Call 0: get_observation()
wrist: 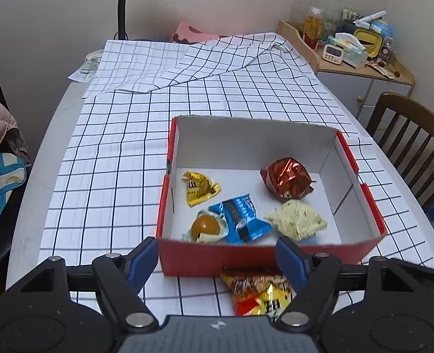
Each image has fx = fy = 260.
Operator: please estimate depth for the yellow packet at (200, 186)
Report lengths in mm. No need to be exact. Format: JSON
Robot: {"estimate_mm": 417}
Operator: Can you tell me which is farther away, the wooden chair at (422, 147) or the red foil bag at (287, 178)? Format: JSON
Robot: {"estimate": "wooden chair"}
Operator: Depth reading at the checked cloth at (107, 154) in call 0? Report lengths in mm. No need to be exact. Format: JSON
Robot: {"estimate_mm": 484}
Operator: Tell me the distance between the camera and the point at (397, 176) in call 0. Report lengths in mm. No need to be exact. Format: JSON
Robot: {"estimate_mm": 517}
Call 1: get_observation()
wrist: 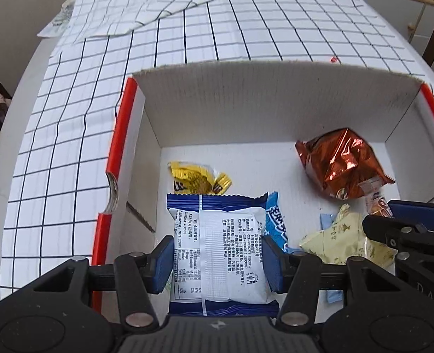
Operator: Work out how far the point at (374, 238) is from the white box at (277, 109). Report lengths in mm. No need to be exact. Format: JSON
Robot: {"estimate_mm": 149}
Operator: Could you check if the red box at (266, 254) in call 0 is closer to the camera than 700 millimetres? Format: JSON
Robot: {"estimate": true}
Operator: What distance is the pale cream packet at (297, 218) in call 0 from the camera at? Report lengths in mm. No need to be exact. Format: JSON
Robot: {"estimate_mm": 347}
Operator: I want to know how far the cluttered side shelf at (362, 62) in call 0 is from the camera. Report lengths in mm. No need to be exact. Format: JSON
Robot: {"estimate_mm": 876}
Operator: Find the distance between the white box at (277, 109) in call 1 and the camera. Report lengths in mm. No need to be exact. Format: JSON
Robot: {"estimate_mm": 245}
